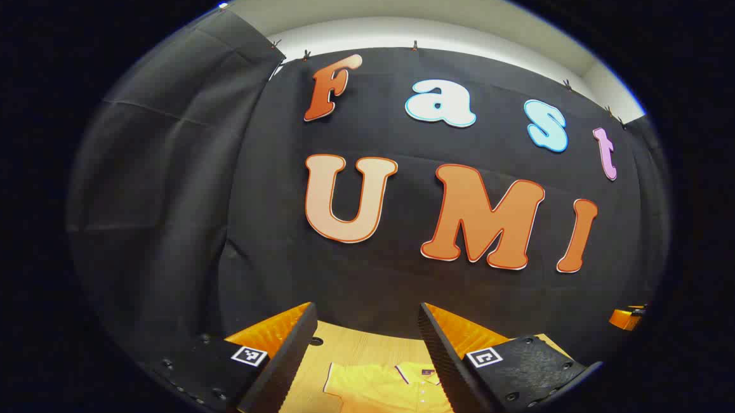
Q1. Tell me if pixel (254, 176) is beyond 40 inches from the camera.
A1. Nope

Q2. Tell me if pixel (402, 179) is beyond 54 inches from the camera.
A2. Nope

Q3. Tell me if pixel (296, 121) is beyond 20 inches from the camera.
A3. Yep

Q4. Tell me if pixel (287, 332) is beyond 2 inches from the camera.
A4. Yep

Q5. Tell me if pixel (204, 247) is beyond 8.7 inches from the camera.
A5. Yep

